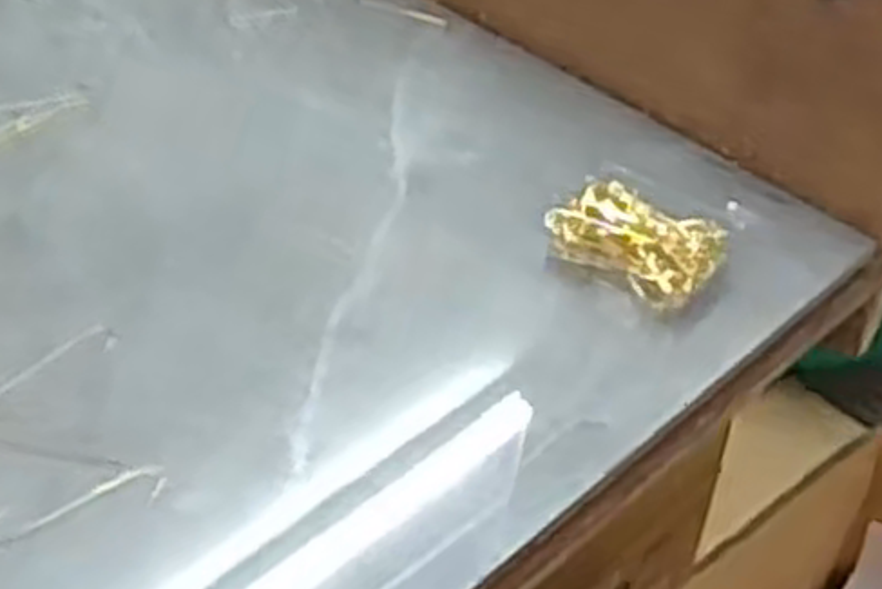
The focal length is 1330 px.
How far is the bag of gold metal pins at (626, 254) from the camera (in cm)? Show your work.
Endpoints: (551, 210), (715, 279)
True size ~ 8.0 cm
Size in pixels = sqrt((715 - 551)**2 + (279 - 210)**2) = 178 px
Distance from the camera = focal length * true size / size in pixels = 1330 * 8.0 / 178 = 59.8 cm
